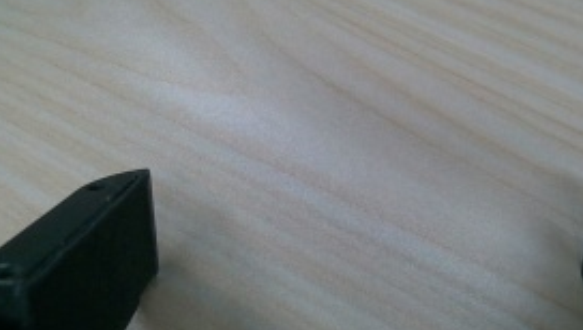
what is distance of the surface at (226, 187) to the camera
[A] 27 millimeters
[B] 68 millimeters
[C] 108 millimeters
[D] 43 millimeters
[C] 108 millimeters
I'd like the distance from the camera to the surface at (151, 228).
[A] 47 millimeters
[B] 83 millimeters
[B] 83 millimeters
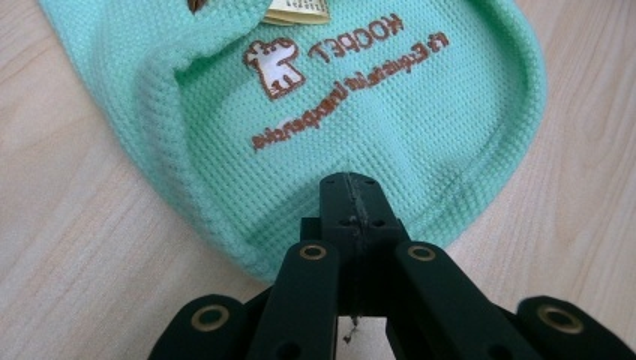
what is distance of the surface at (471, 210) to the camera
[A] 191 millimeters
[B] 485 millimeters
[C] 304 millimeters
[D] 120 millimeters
[D] 120 millimeters
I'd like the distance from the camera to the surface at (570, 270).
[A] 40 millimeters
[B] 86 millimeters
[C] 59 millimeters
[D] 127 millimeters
[D] 127 millimeters
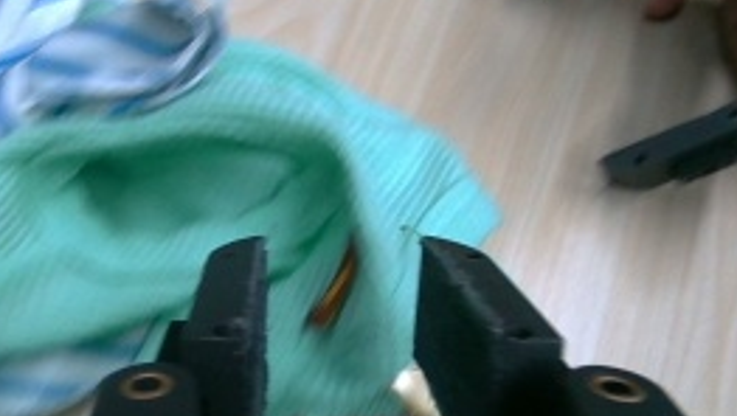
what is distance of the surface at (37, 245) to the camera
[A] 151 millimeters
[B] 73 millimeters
[A] 151 millimeters
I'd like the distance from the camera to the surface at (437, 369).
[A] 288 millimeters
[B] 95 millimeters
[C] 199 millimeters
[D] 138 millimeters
[B] 95 millimeters
